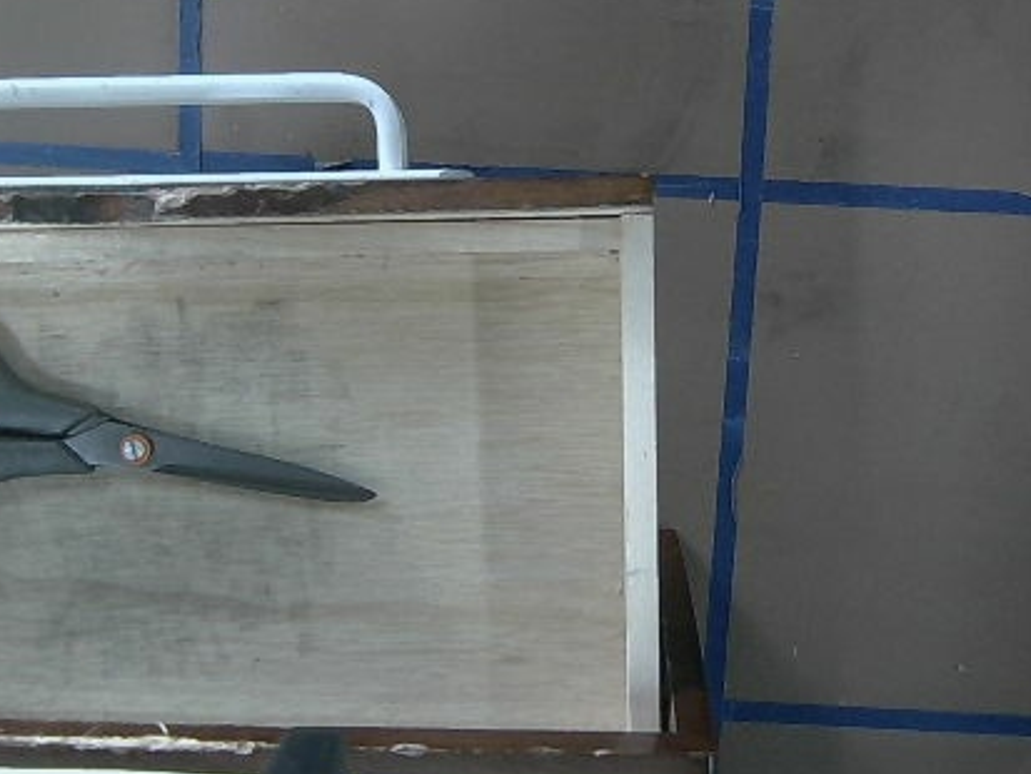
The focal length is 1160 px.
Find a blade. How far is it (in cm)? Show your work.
Position in the image: (113, 445)
Edges: (71, 438), (345, 480)
Size in pixels = sqrt((345 - 71)**2 + (480 - 438)**2) = 277 px
Real size ~ 9.2 cm
Depth = focal length * real size / size in pixels = 1160 * 9.2 / 277 = 38.5 cm
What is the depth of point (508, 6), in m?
0.491
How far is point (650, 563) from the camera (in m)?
0.354
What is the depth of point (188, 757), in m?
0.314
